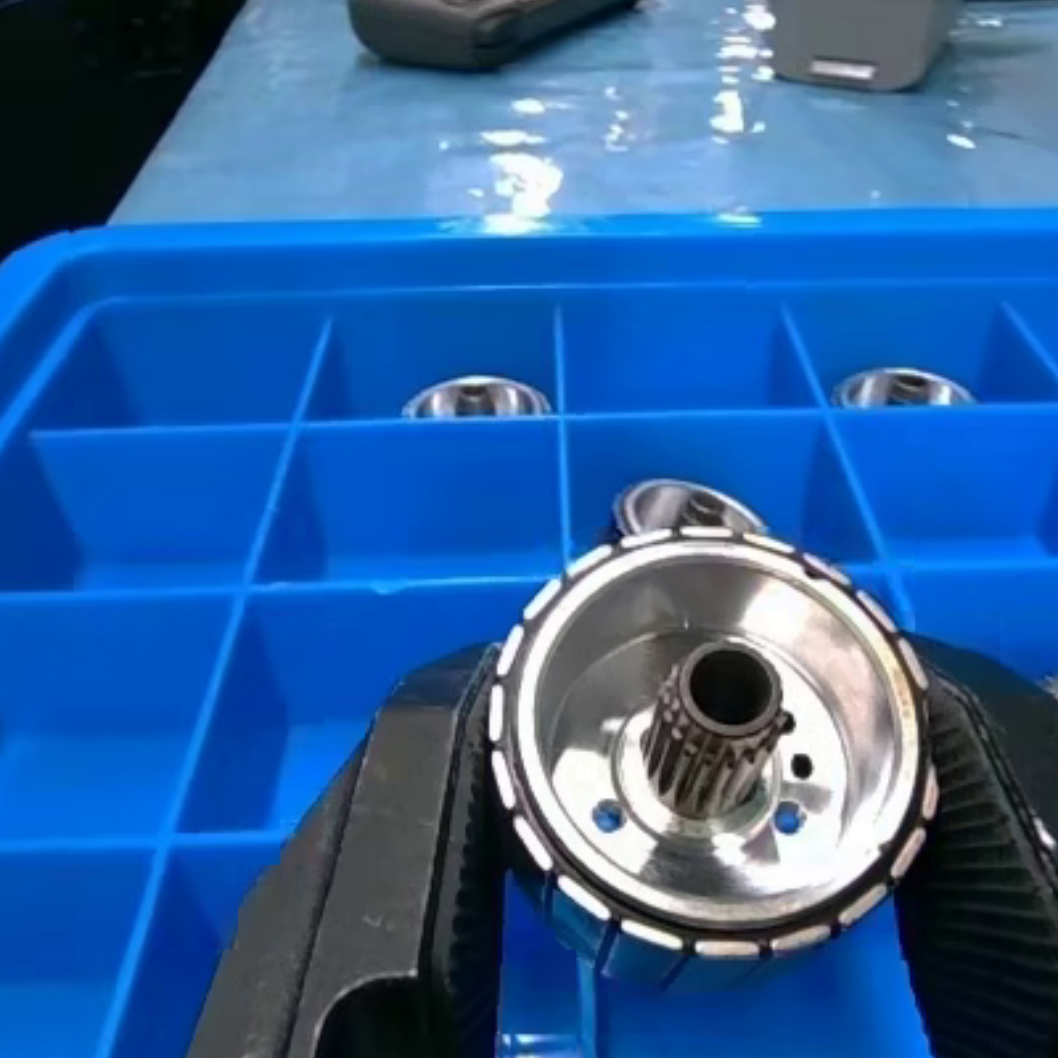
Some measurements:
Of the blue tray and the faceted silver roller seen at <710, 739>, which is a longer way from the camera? The blue tray
